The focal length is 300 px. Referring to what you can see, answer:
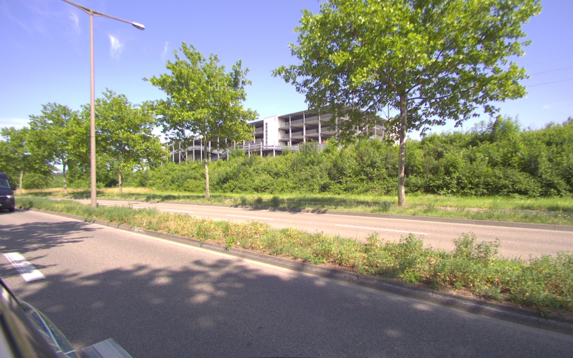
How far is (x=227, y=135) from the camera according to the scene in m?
23.1

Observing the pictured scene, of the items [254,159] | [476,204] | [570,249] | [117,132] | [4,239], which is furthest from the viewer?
[254,159]

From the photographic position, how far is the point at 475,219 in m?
10.1

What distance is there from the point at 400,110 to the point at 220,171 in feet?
127

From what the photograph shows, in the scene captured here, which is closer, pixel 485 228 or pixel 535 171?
pixel 485 228

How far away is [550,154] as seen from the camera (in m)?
20.2

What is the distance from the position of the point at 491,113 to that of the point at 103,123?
108ft

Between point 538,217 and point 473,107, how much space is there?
6.26 meters

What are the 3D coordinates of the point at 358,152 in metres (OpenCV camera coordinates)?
(8.87, -2.88, 34.42)

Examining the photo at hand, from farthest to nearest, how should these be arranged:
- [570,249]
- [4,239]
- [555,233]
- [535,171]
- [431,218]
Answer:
1. [535,171]
2. [431,218]
3. [4,239]
4. [555,233]
5. [570,249]

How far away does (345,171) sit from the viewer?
29431mm

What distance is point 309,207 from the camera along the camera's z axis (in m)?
15.6

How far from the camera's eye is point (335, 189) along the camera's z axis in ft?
93.7

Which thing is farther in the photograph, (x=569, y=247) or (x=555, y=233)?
(x=555, y=233)

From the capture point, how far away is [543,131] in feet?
80.0

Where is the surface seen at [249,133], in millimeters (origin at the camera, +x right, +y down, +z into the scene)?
(-2966, -3959, 27000)

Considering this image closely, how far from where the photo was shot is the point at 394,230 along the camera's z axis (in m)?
9.07

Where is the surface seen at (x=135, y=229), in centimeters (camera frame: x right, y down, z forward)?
(-457, 156, 928)

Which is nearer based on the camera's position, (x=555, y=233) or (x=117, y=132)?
(x=555, y=233)

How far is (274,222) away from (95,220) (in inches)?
284

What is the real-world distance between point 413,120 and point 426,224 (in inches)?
287

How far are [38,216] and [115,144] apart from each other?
20456mm

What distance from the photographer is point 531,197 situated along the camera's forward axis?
59.9 ft
